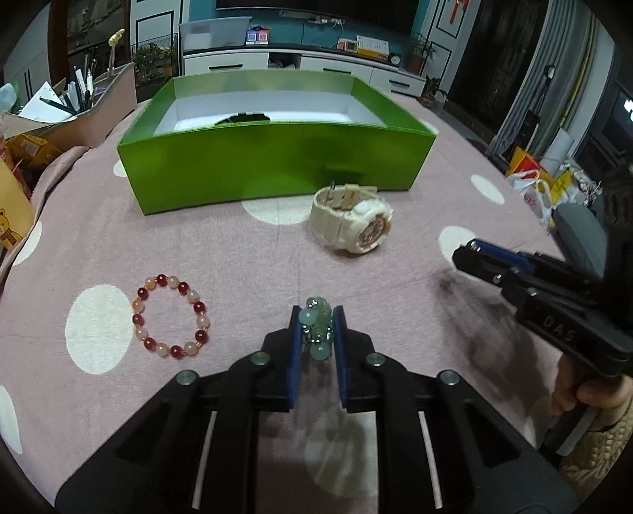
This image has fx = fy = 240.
1. Compute the depth of the pink spotted tablecloth seen at (395,316) in camera coordinates. [centimeters] Leave out the unit.
16.1
2. What's the depth to the white watch seen at (351,225)? [centimeters] Leave out the unit.
16.1
3. Of the green box seen at (276,162) and the surface at (313,392), which lies nearer to the camera?
surface at (313,392)
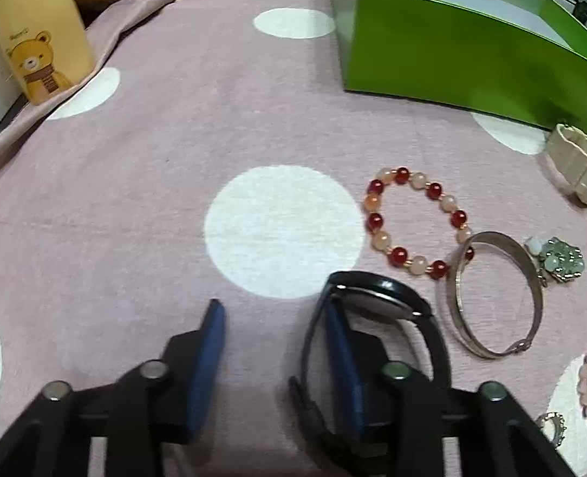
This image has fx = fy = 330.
4. Compute the depth of the surface at (424,241) in camera coordinates. [centimeters] Leave out the unit.
14.8
5. What's the depth to the bear carton seen at (36,36)? [centimeters] Leave out the unit.
14.7
6. Of the surface at (53,420) and the surface at (134,278), which lies nearer to the camera?
surface at (53,420)
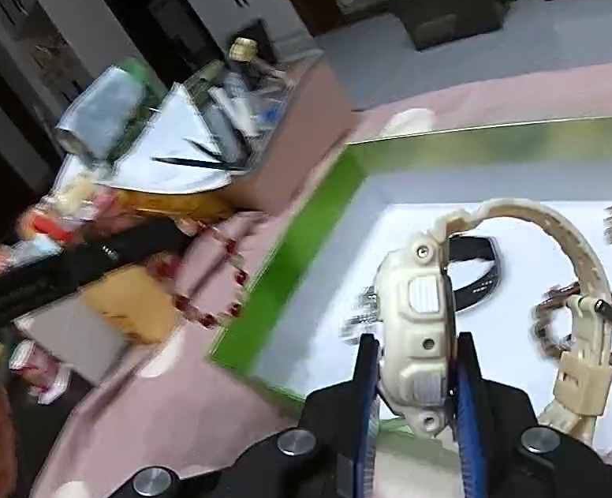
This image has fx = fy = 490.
7. Compute the depth of the cream watch seen at (419,320) in camera coordinates. [centimeters] Leave out the unit.
11.3
8. What's the depth to the surface at (257,211)? [centimeters] Leave out the unit.
54.3
9. Of the surface at (306,80) and the surface at (473,152), which lies nearer to the camera?
surface at (473,152)
